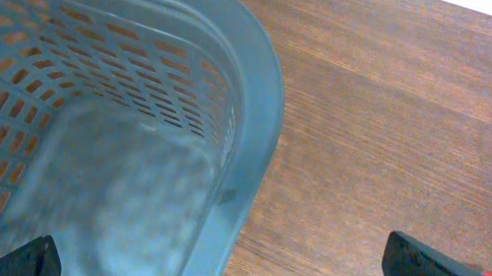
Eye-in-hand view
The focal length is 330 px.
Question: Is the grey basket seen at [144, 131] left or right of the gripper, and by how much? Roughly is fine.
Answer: left 10 cm

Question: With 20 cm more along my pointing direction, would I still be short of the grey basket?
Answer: yes

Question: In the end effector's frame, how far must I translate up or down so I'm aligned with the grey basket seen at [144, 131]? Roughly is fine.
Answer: down 11 cm

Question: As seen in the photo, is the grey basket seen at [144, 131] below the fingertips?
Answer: no

